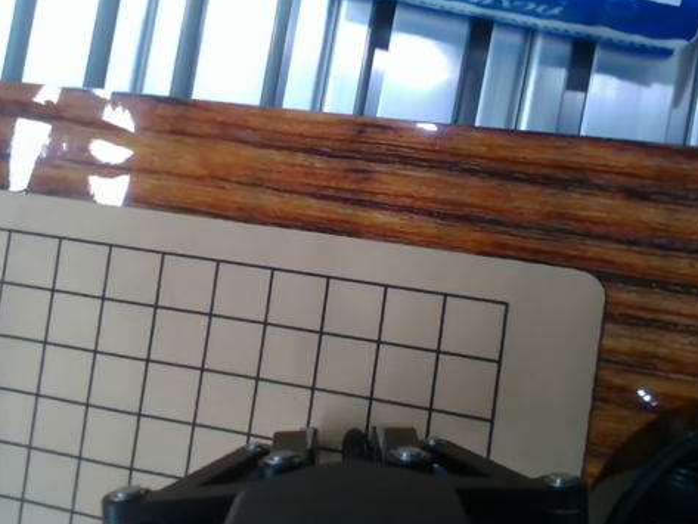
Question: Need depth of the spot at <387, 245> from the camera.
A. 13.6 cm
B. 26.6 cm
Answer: B. 26.6 cm

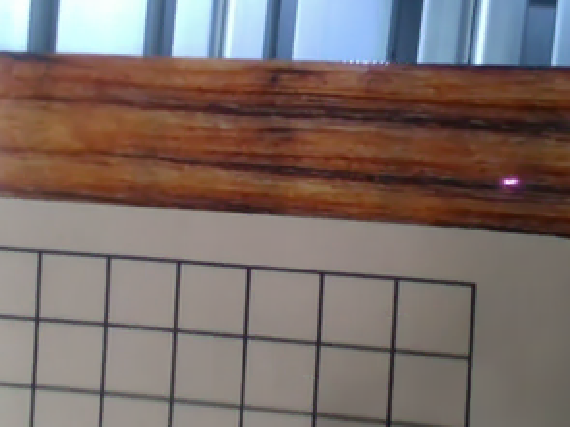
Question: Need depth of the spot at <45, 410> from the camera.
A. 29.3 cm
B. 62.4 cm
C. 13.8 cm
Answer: A. 29.3 cm

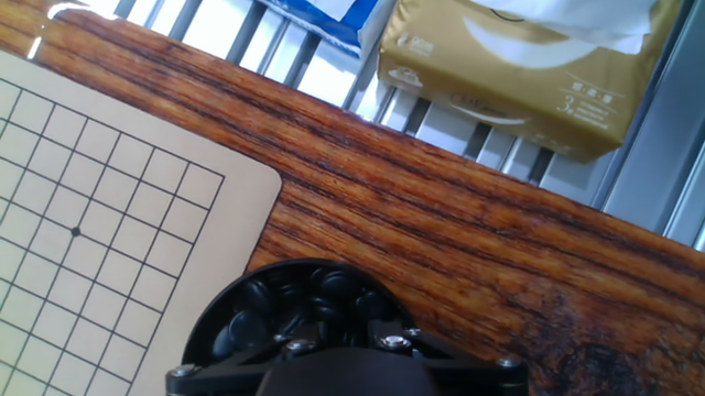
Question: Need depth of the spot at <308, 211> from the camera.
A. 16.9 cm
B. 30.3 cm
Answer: B. 30.3 cm

